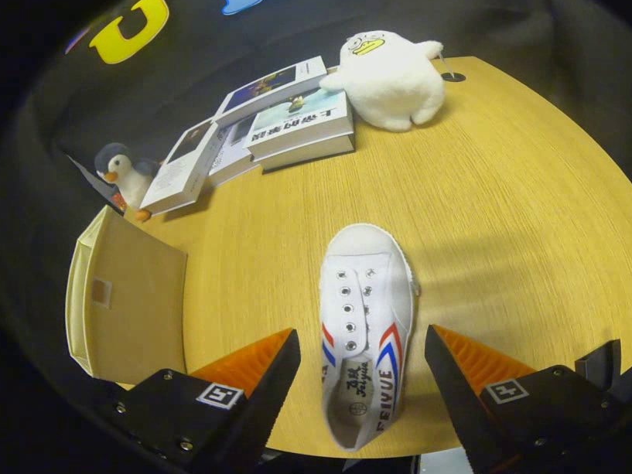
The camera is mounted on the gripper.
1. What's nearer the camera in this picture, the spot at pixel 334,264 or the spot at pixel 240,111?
The spot at pixel 334,264
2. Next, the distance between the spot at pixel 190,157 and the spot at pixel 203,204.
11.7 centimetres
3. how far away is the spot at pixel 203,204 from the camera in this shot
46.8 centimetres
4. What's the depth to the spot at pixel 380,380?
16.3 centimetres
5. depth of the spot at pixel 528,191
22.0 centimetres
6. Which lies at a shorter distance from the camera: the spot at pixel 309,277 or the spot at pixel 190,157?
The spot at pixel 309,277
